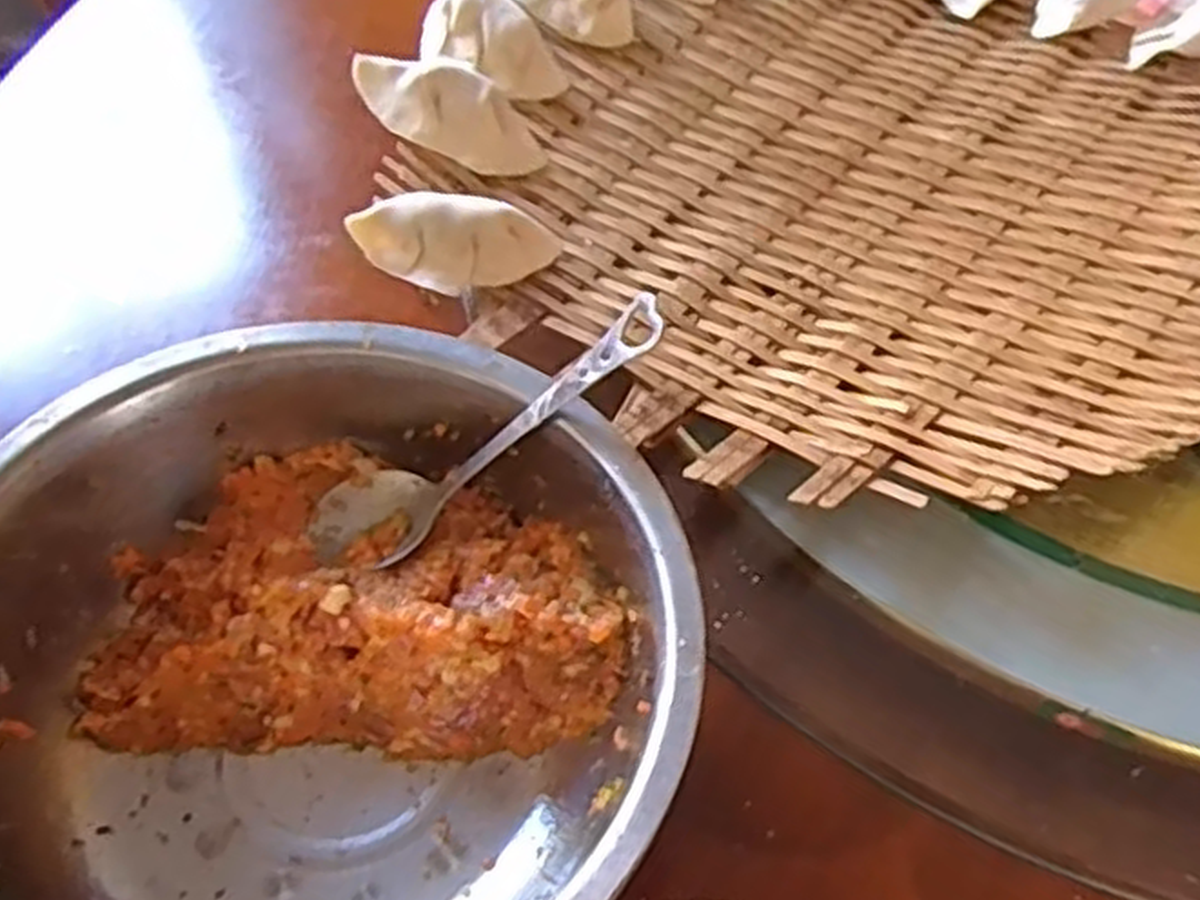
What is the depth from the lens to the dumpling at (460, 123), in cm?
42.3
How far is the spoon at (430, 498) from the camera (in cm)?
34.4
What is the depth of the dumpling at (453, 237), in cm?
39.5
